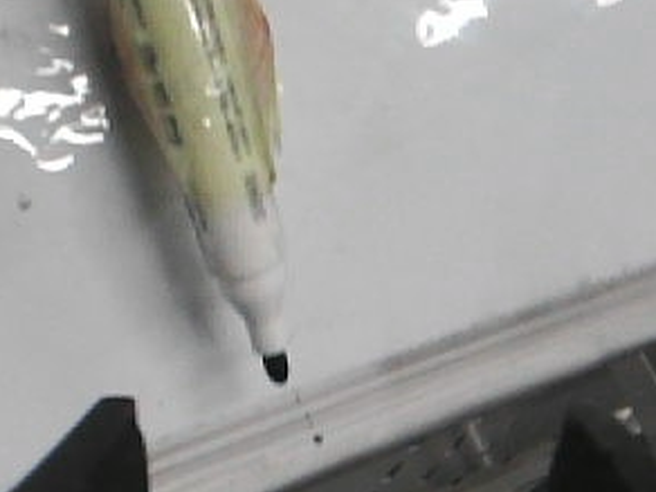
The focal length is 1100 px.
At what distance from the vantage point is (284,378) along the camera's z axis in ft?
0.761

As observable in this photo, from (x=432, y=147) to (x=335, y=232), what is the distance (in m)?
0.030

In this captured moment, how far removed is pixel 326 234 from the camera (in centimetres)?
23.8

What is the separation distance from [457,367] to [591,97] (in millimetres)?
73

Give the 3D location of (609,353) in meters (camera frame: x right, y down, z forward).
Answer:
(0.071, 0.027, 0.281)

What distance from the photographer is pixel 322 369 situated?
0.801 feet

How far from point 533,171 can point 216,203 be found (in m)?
0.092

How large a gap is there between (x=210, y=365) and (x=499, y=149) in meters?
0.083

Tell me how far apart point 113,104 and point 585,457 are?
5.22 inches

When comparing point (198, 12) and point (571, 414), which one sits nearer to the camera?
point (571, 414)

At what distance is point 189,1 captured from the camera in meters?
0.188

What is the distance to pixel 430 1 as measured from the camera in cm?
23.9

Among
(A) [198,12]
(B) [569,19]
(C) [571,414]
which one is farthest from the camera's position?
(B) [569,19]

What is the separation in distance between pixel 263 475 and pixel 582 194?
0.336 feet

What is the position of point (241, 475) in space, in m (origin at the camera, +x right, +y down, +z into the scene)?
(-0.018, 0.047, 0.236)

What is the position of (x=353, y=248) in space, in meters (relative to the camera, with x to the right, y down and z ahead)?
(0.006, 0.000, 0.242)

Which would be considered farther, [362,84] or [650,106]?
[650,106]

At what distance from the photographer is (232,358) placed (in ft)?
0.765

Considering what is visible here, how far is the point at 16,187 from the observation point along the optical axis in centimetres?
20.4

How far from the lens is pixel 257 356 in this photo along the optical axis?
0.235m

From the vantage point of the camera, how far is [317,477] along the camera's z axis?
245mm

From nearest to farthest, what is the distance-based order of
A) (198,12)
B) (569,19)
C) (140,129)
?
1. (198,12)
2. (140,129)
3. (569,19)

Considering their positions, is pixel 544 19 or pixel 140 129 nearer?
pixel 140 129
